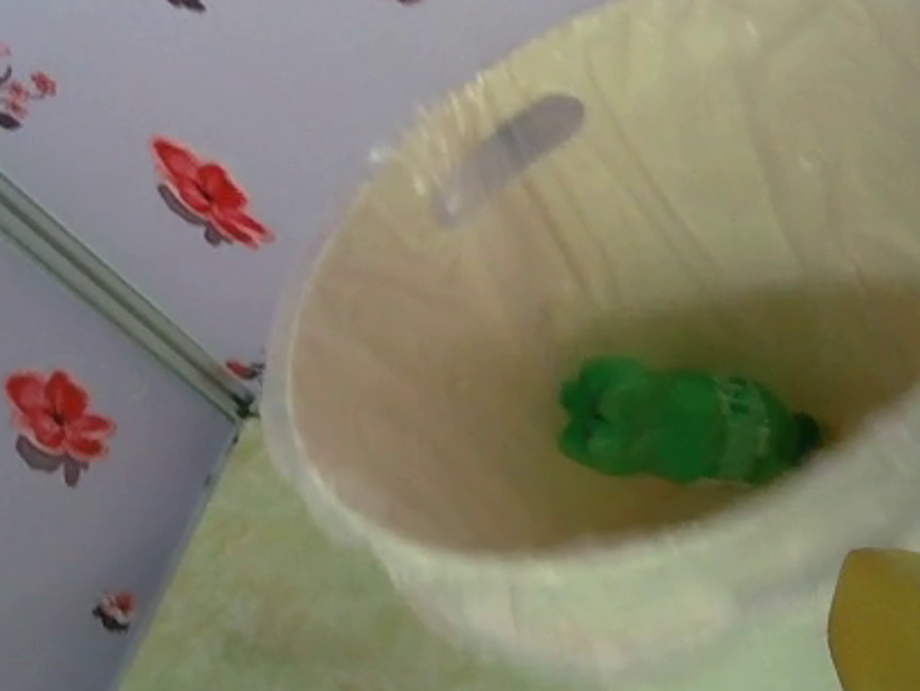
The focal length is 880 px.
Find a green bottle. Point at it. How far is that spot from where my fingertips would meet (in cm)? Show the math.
Where the fingertips would meet: at (393, 603), depth: about 9.3 cm
Green bottle: at (687, 422), depth: about 42.5 cm
Ahead = object depth - fingertip depth = 42.5 - 9.3 = 33.2 cm
Right of the fingertips: about 15.0 cm
Down from the fingertips: about 4.2 cm
Straight-line distance = sqrt(ahead^2 + right^2 + down^2) = sqrt(33.2^2 + 15.0^2 + 4.2^2) = 36.7 cm
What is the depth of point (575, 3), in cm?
43.0
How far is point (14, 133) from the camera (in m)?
0.695
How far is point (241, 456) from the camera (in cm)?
82.9
